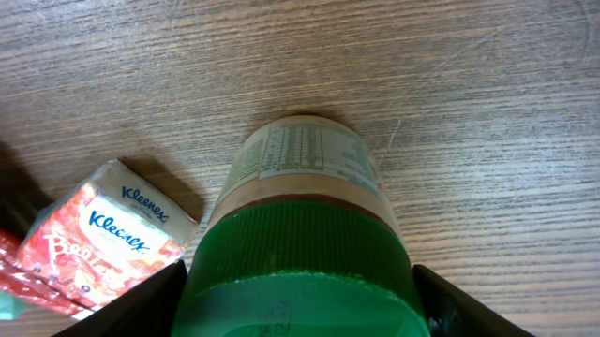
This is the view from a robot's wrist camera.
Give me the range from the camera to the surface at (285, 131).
0.118 metres.
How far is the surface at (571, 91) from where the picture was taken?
0.121 metres.
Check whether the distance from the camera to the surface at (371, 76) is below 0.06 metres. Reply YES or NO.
NO.
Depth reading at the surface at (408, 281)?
0.073 metres.
